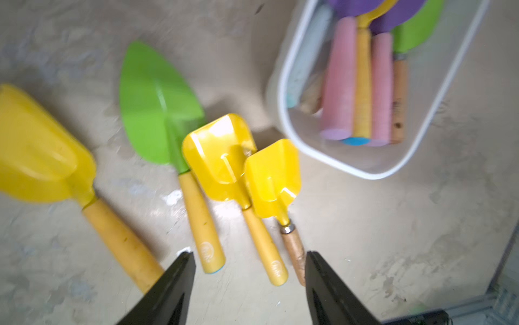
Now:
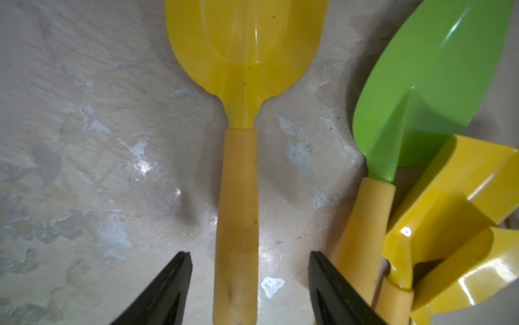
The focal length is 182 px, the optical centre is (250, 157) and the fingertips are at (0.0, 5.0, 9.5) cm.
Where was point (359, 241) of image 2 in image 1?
[189, 209]
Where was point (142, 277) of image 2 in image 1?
[113, 295]
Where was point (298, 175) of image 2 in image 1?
[146, 197]
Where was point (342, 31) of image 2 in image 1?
[103, 123]
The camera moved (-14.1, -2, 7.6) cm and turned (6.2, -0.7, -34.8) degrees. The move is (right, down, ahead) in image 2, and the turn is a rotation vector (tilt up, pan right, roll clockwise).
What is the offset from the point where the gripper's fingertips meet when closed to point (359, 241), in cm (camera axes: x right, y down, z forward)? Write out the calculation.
Match in image 1: (189, 209)
Lens distortion: small
Corrected for the turn = (189, 209) rotated by (-6.2, 0.7, 34.8) degrees = (165, 184)
Parallax in x = 165 - 359 = -194 px
Pixels from centre = 165 - 250 = -85 px
Depth = (focal length * move right - pixels from centre * move ahead) / parallax = (182 * (-14.1) - (-85) * 7.6) / (-194) = (-2566.2 - (-646)) / (-194) = -1920.2 / (-194) = 9.9 cm
Right of the camera: about 6.0 cm
Down from the camera: about 4.3 cm
Offset = (right, down, depth) - fingertips = (6.0, 4.3, 9.9) - (0.0, 5.0, 9.5) = (6.0, -0.7, 0.4) cm
Between the fingers? no
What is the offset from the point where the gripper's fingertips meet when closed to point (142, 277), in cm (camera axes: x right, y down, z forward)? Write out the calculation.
Match in image 1: (113, 295)
Lens distortion: small, but non-square pixels can throw off triangulation
Estimated depth: about 11.4 cm
Right of the camera: about -6.8 cm
Down from the camera: about 7.1 cm
Offset = (right, down, depth) - fingertips = (-6.8, 7.1, 11.4) - (0.0, 5.0, 9.5) = (-6.8, 2.1, 1.9) cm
Between the fingers? no
